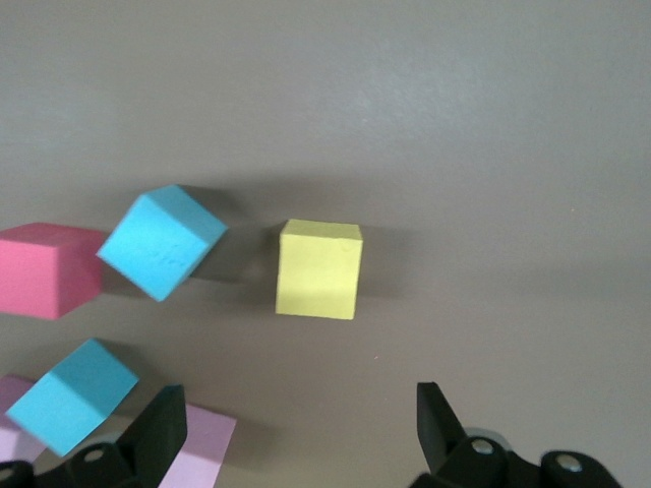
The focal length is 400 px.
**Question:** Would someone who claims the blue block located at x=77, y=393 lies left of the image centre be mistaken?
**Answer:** no

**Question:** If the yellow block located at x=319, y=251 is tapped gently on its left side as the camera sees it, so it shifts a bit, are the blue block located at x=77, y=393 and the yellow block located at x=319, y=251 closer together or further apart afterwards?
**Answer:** further apart

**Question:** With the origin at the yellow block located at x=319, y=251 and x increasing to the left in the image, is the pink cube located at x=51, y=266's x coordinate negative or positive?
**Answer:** positive

